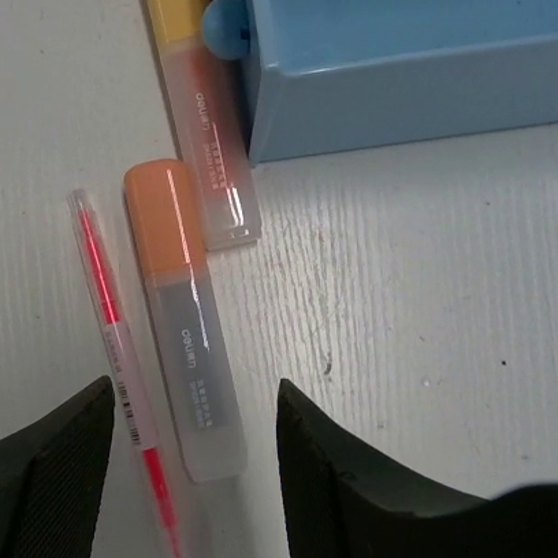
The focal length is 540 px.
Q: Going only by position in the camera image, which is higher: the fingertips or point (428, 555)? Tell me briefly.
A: The fingertips are higher in the camera image.
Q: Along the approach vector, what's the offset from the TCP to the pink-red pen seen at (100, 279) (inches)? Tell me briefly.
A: 2.4 inches forward.
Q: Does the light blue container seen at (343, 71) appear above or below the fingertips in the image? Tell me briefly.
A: In the image, the light blue container seen at (343, 71) is above the fingertips.
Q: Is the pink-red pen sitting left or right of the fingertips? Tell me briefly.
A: Should be left.
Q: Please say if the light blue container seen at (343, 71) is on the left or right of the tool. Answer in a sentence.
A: For the light blue container, it's right.
